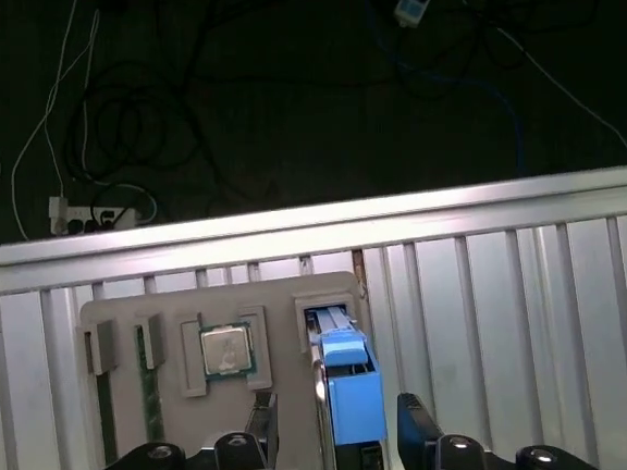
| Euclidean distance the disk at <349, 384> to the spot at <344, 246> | 17.0 cm |
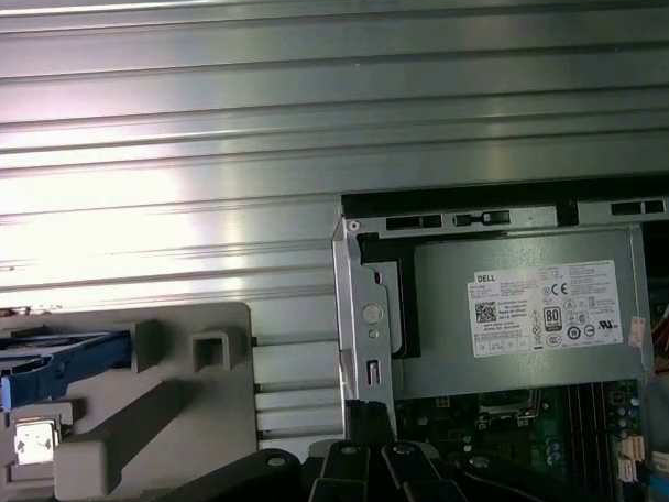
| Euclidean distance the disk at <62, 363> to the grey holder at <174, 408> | 13.0 cm |
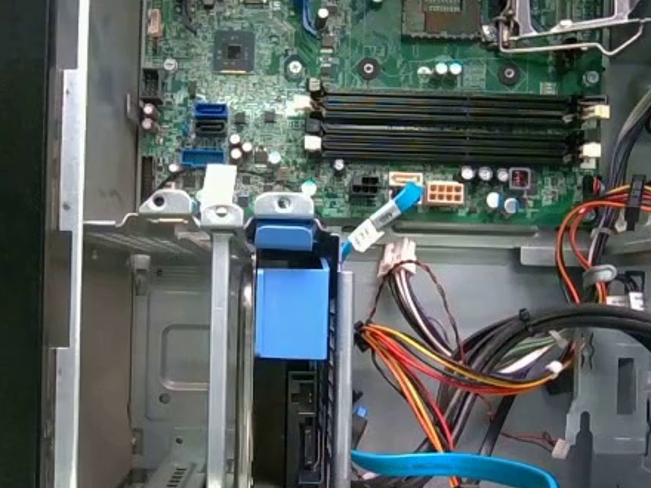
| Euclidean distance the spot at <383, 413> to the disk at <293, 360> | 16.5 cm |
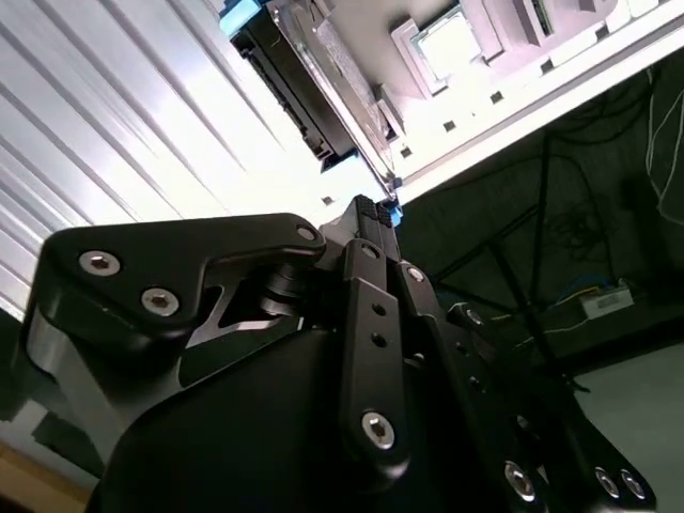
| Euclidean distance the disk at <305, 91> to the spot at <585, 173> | 128.8 cm |
